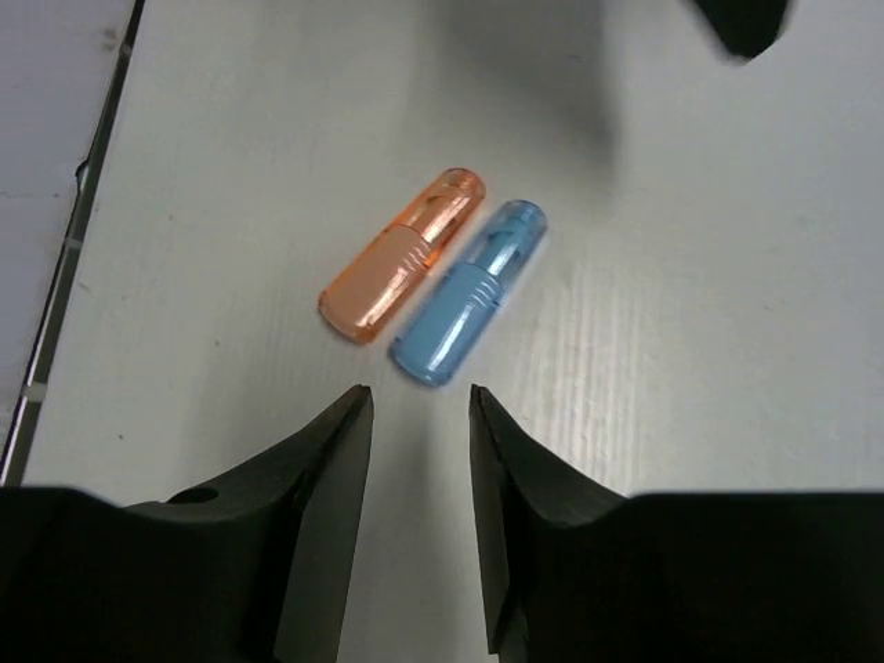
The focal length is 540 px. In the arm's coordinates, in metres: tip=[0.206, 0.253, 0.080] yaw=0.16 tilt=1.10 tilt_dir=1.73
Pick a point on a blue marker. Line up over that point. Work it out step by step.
Blue marker: pixel (431, 346)
Where the gripper would land: (426, 417)
Offset right in the image ≈ 0.002 m
Offset up in the image ≈ 0.026 m
Image right, in the arm's axes = (cos(yaw), sin(yaw)) = (cos(0.16), sin(0.16)) = (0.987, 0.159)
Image up, in the arm's axes = (-sin(yaw), cos(yaw)) = (-0.159, 0.987)
Move = offset right × image right + offset up × image up = 0.002 × (0.987, 0.159) + 0.026 × (-0.159, 0.987) = (-0.002, 0.026) m
Target = tip + move = (0.206, 0.253) + (-0.002, 0.026) = (0.204, 0.279) m
Distance to move = √((-0.002)² + 0.026²) = 0.026 m
Lined up already (within 0.02 m)? 0.026 ≥ 0.02, so no
